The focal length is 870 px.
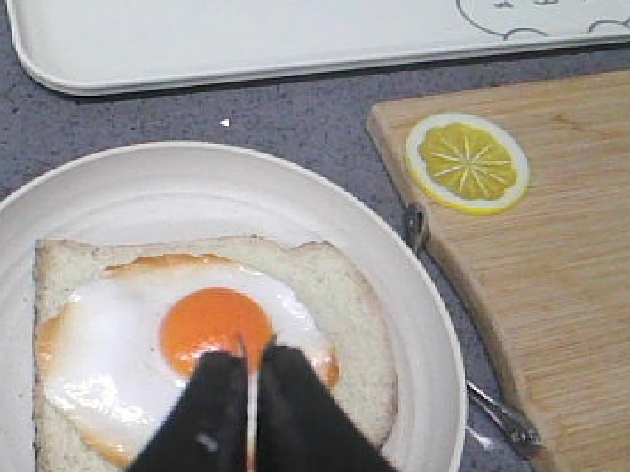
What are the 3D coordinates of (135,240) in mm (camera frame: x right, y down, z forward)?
(-75, 2, 361)

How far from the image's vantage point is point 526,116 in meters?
0.436

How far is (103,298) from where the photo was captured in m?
0.319

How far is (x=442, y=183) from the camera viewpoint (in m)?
0.393

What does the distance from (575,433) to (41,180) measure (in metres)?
0.228

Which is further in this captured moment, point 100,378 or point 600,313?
point 600,313

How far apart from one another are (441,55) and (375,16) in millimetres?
46

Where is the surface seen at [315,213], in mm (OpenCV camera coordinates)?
(0, -10, 374)

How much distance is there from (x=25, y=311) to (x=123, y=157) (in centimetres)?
7.5

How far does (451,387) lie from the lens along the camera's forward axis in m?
0.331

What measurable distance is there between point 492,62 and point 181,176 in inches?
7.89

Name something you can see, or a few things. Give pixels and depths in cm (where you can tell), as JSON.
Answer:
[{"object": "lemon slice", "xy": [465, 164], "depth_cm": 40.3}, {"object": "sandwich", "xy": [204, 352]}]

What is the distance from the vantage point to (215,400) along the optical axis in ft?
0.342

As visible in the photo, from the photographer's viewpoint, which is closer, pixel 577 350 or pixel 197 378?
pixel 197 378

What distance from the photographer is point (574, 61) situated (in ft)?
1.626

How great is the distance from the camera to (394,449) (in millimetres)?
327

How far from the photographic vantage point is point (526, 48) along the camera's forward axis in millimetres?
481

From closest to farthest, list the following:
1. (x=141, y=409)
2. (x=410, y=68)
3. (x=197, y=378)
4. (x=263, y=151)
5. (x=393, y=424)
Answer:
(x=197, y=378) < (x=141, y=409) < (x=393, y=424) < (x=263, y=151) < (x=410, y=68)
